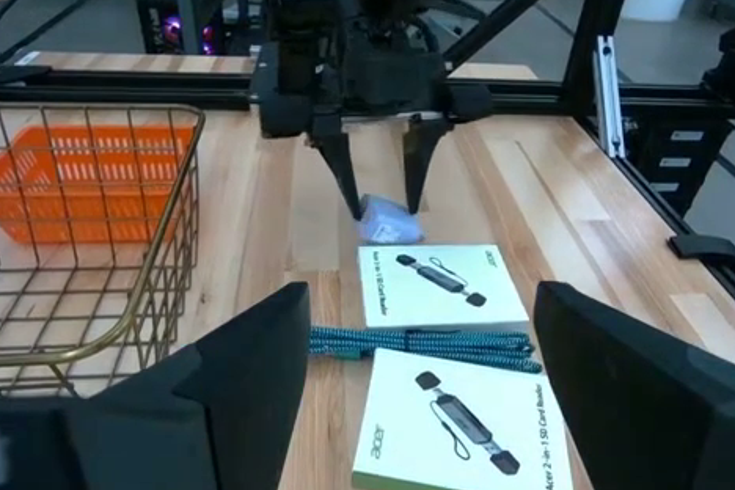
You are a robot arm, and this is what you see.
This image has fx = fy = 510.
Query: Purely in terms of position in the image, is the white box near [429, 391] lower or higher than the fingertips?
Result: Lower
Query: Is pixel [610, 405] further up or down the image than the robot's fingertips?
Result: Down
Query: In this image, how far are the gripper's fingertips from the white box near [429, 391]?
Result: About 21.5 cm
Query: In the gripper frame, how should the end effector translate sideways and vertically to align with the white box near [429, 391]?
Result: 1.8 cm to the right / 14.8 cm down
